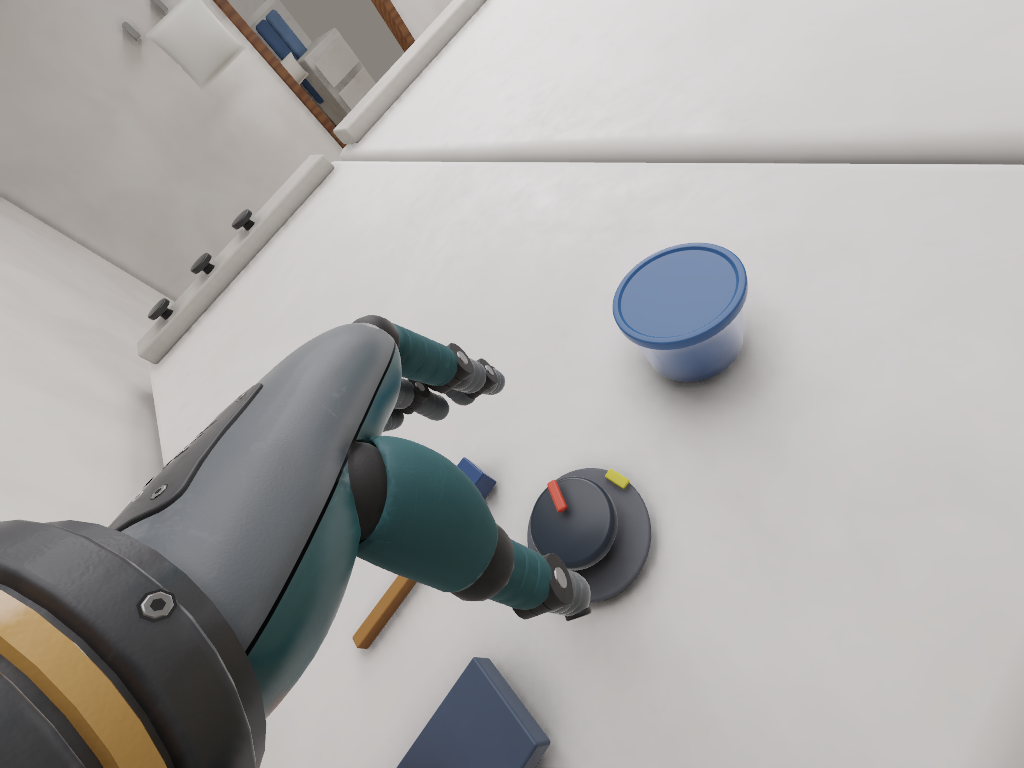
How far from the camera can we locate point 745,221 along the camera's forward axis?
17.00 inches

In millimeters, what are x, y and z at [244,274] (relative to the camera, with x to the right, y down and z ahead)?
(-763, -312, 1233)

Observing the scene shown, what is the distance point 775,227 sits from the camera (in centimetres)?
41.0

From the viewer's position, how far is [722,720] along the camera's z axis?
0.837 ft

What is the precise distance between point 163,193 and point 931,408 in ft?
11.154

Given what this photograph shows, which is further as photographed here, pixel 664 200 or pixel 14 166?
pixel 14 166

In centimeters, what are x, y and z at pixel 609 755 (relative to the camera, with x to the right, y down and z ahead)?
(6.2, 23.5, 27.3)

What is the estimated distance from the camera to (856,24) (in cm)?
49.4

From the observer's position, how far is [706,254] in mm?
342

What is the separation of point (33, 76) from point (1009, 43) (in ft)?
11.256

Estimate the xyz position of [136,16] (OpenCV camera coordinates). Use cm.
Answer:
(-192.2, -188.1, 221.4)

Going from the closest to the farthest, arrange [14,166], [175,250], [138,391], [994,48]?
[994,48]
[138,391]
[14,166]
[175,250]

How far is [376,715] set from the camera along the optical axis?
1.196 feet

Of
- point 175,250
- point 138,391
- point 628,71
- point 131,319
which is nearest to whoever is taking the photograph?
point 628,71

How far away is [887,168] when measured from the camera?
1.264 feet

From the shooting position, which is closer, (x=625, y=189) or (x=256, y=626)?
(x=256, y=626)

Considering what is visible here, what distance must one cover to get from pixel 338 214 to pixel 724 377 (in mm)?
1034

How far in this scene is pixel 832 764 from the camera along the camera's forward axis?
225 mm

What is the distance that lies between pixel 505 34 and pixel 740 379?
4.016 ft

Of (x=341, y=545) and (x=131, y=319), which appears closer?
(x=341, y=545)

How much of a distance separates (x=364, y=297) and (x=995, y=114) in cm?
78.7

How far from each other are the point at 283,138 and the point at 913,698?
138.61 inches

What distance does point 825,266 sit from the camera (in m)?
0.365
